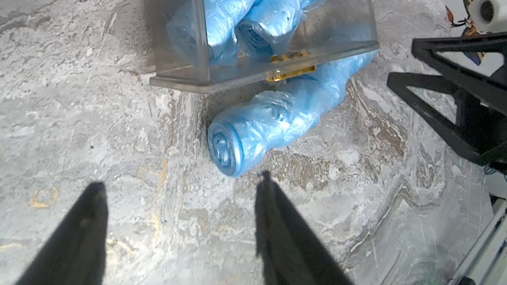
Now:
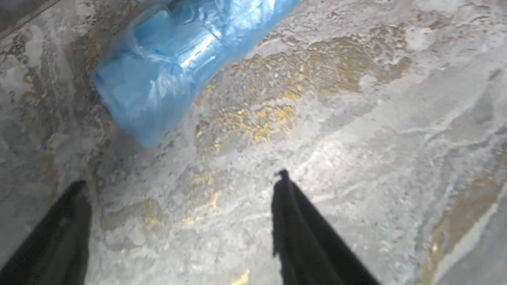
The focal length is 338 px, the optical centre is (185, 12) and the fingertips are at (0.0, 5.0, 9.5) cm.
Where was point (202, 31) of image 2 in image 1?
[279, 126]
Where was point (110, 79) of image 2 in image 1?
[239, 132]
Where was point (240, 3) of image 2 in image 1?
[297, 120]
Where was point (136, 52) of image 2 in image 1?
[255, 124]
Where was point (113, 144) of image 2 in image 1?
[198, 166]
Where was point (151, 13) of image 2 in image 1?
[264, 106]
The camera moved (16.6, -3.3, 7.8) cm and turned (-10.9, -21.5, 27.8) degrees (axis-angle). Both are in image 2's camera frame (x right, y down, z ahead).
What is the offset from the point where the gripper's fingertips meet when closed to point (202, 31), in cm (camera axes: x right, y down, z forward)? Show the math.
In image 1: (279, 126)
Lens distortion: small
Corrected for the turn = (279, 126) rotated by (10.9, 21.5, -27.8) degrees = (467, -24)
Parallax in x = 467 - 202 = 265 px
Pixels from centre = 467 - 185 = 282 px
Depth = (focal length * move right - pixels from centre * move ahead) / parallax = (338 * 16.6 - 282 * 7.8) / 265 = (5610.8 - 2199.6) / 265 = 3411.2 / 265 = 12.9 cm
Right of the camera = (x - centre x) * depth / focal length = (202 - 185) * 12.9 / 338 = 0.6 cm
Down from the camera = (y - centre y) * depth / focal length = (31 - 12) * 12.9 / 338 = 0.7 cm
Offset = (right, down, depth) - fingertips = (0.6, 0.7, 12.9) - (0.0, 5.0, 9.5) = (0.6, -4.3, 3.4) cm
Between the fingers? no
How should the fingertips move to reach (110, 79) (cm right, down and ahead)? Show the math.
In image 1: (239, 132)
Lens distortion: small
Corrected for the turn = (239, 132) rotated by (10.9, 21.5, -27.8) degrees = (418, 3)
Parallax in x = 418 - 110 = 308 px
Pixels from centre = 418 - 185 = 233 px
Depth = (focal length * move right - pixels from centre * move ahead) / parallax = (338 * 16.6 - 233 * 7.8) / 308 = (5610.8 - 1817.4) / 308 = 3793.4 / 308 = 12.3 cm
Right of the camera = (x - centre x) * depth / focal length = (110 - 185) * 12.3 / 338 = -2.7 cm
Down from the camera = (y - centre y) * depth / focal length = (79 - 12) * 12.3 / 338 = 2.4 cm
Offset = (right, down, depth) - fingertips = (-2.7, 2.4, 12.3) - (0.0, 5.0, 9.5) = (-2.7, -2.6, 2.8) cm
Between the fingers? no
